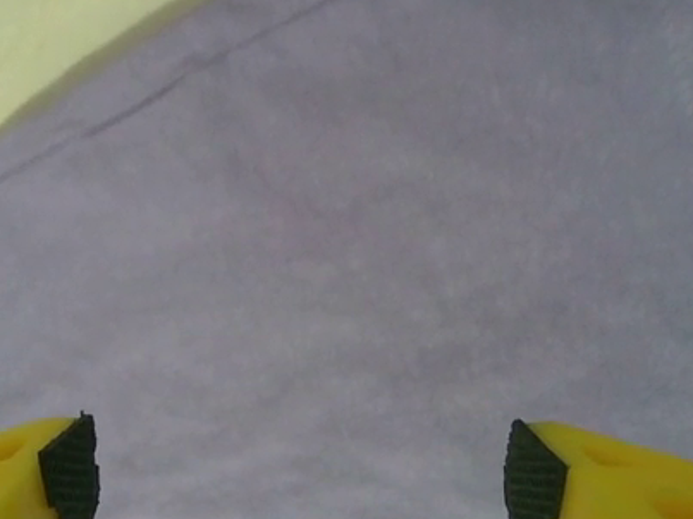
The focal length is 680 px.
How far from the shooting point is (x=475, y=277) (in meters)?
0.18

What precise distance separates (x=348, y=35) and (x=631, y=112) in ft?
0.23

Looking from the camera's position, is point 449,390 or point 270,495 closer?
point 449,390

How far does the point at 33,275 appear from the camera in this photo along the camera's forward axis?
209mm

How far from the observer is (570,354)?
0.590ft

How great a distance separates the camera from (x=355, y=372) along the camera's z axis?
0.20m

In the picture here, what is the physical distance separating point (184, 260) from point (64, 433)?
0.12 metres

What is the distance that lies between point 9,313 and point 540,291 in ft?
0.54

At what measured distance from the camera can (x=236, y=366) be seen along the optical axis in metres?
0.20

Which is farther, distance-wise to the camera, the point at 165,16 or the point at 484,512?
the point at 484,512

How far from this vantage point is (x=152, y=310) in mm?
203

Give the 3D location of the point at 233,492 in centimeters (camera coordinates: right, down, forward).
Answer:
(-3.6, 7.4, 21.8)

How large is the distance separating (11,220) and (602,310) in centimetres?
17.3

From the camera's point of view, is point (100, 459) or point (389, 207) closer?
point (389, 207)

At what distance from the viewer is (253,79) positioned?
0.571 ft

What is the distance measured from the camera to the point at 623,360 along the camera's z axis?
0.582 feet

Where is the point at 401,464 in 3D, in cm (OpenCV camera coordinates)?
(1.5, 5.9, 20.1)

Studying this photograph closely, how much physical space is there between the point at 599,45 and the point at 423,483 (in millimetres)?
127

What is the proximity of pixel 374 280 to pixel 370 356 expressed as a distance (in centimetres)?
2.2

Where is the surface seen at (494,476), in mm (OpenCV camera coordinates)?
(41, 60, 196)

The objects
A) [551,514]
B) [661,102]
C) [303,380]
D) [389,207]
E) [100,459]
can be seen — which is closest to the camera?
[551,514]

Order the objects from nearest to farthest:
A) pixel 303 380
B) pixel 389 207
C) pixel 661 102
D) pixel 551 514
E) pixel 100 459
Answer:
pixel 551 514 < pixel 661 102 < pixel 389 207 < pixel 303 380 < pixel 100 459

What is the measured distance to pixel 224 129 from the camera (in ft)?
0.59
